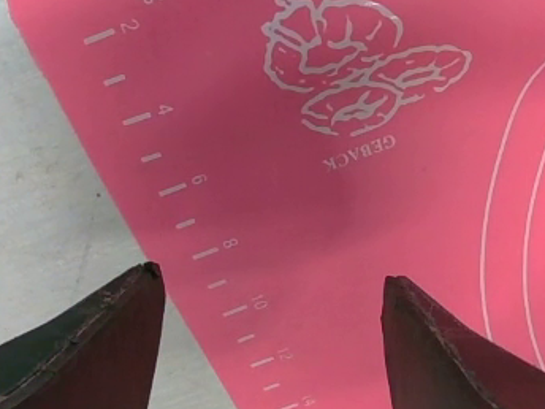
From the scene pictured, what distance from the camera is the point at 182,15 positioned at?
141 mm

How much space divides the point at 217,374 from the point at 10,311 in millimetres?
57

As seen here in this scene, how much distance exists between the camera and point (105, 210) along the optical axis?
161 mm

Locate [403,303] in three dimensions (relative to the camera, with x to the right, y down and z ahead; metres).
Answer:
(0.023, 0.018, 0.122)

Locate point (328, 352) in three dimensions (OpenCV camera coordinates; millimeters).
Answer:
(16, 41, 189)

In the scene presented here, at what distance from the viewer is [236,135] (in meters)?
0.155

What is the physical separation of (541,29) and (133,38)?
89mm

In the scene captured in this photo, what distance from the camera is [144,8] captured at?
0.460 ft

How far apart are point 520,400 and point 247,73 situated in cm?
9.3

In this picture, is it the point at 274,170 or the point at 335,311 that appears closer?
the point at 274,170

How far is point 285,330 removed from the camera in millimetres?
183

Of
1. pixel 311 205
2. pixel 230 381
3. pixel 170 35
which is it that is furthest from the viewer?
pixel 230 381

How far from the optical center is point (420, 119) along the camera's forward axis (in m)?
0.158

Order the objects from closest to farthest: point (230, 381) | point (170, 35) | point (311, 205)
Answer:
point (170, 35) → point (311, 205) → point (230, 381)

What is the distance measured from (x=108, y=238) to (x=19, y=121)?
0.112ft

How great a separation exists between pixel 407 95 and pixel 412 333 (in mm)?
64

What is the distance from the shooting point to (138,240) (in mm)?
166

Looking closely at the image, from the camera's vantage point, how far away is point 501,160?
0.544 ft

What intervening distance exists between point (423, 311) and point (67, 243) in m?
0.089

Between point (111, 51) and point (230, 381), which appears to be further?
point (230, 381)

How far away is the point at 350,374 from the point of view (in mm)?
193

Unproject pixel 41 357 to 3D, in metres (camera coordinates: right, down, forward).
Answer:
(-0.032, 0.021, 0.095)

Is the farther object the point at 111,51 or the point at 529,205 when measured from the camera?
the point at 529,205
